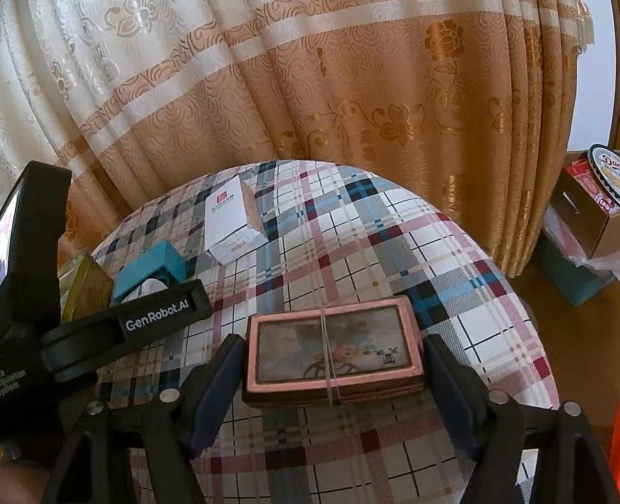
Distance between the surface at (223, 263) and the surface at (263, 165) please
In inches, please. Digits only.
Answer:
5.6
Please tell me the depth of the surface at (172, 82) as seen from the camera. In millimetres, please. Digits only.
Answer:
307
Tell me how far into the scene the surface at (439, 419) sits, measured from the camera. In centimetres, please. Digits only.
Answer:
9.1
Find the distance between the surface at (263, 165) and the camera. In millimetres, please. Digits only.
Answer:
305
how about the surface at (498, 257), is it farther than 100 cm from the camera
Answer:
no
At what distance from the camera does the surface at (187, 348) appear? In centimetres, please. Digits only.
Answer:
17.5
